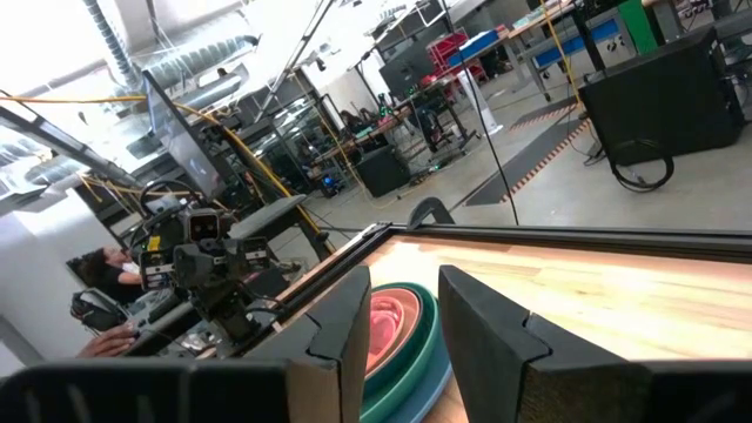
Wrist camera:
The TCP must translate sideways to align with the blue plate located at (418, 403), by 2.9 centimetres to the right.
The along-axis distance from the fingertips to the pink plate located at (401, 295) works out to 32.3 centimetres.
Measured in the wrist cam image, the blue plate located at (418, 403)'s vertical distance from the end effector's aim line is 21.3 centimetres down.
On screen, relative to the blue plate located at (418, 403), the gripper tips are higher.
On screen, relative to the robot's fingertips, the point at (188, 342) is lower.
